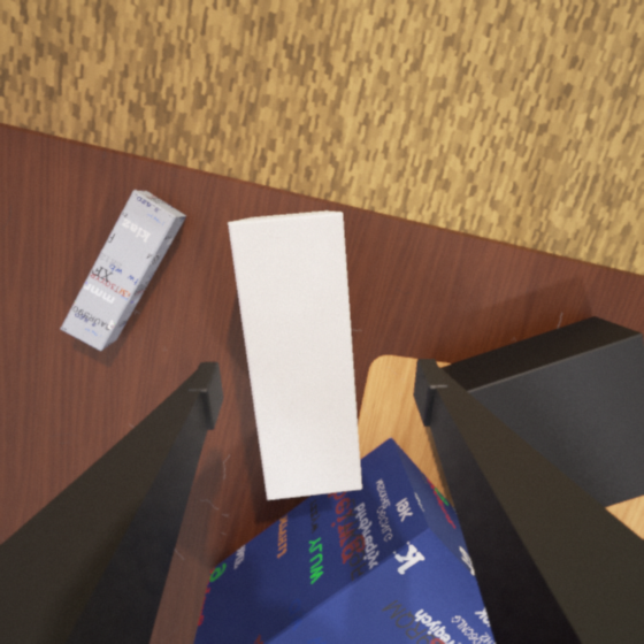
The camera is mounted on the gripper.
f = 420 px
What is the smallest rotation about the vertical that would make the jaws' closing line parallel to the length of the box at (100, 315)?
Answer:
56 deg
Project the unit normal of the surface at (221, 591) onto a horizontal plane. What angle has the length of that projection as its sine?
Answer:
90 deg
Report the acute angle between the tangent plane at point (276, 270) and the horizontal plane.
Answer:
0 deg
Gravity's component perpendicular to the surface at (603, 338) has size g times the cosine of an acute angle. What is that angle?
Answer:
90 deg
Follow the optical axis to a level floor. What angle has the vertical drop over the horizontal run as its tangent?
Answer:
74 deg
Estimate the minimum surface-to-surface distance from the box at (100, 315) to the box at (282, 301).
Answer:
3.3 centimeters
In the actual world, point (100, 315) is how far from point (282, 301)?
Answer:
11.0 centimeters
